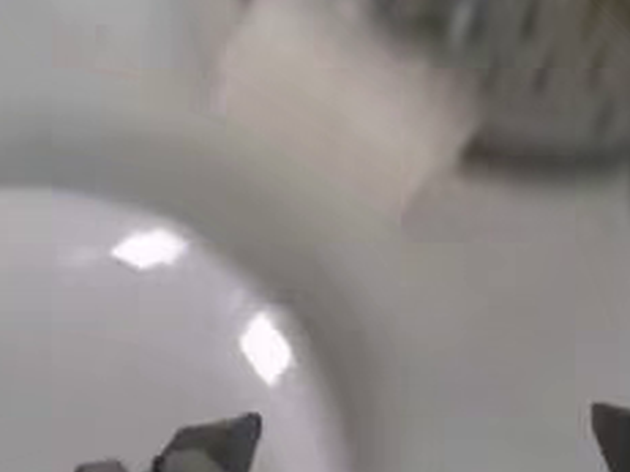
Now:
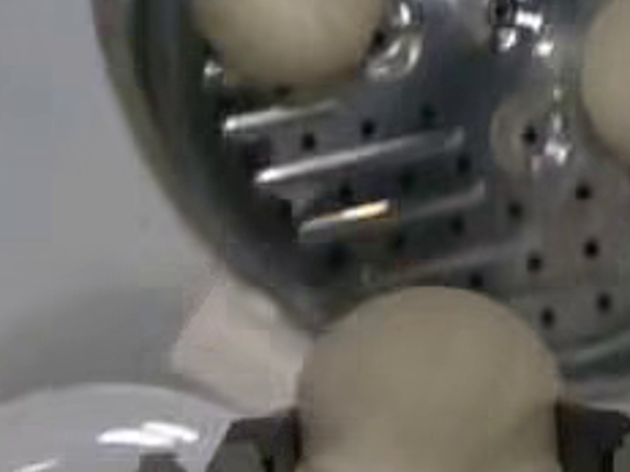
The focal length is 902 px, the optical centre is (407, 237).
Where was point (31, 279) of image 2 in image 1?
out of view
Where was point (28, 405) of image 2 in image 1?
out of view
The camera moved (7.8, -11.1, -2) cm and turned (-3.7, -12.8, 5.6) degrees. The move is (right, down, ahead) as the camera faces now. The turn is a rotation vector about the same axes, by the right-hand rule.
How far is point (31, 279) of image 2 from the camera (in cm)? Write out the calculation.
Match in image 1: out of view, so can't triangulate
Estimated depth ≈ 49.3 cm
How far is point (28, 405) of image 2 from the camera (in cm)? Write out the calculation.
Match in image 1: out of view, so can't triangulate
Estimated depth ≈ 46.1 cm
